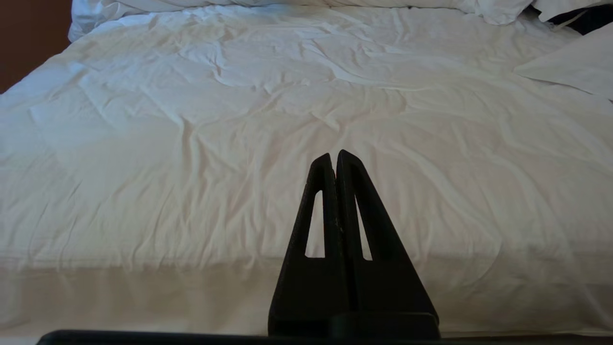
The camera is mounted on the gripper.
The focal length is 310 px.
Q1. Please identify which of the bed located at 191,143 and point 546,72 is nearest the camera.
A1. The bed located at 191,143

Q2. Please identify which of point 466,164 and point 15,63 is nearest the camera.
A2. Point 466,164

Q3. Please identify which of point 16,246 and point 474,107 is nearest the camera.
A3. Point 16,246

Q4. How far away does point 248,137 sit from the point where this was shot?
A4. 23.1 in

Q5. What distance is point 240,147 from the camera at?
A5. 22.2 in

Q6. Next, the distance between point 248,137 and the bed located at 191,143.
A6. 4.2 in

